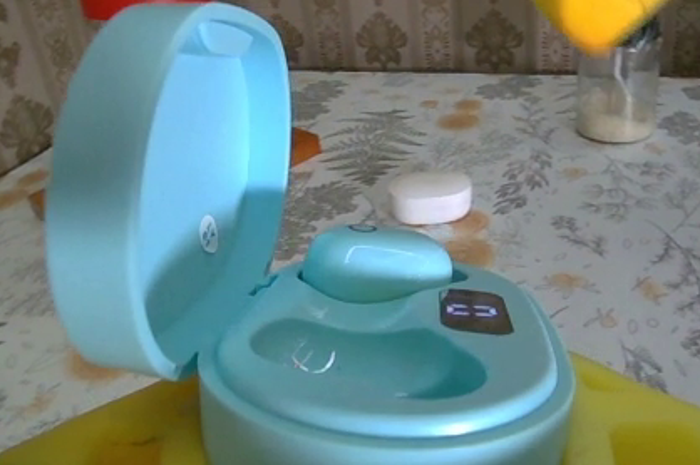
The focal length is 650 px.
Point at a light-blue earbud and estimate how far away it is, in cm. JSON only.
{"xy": [359, 263], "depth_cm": 8.6}
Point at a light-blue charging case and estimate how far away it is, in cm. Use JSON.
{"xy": [396, 425], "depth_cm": 5.2}
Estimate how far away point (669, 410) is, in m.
0.070
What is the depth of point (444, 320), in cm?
7.5
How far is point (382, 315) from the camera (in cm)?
7.8
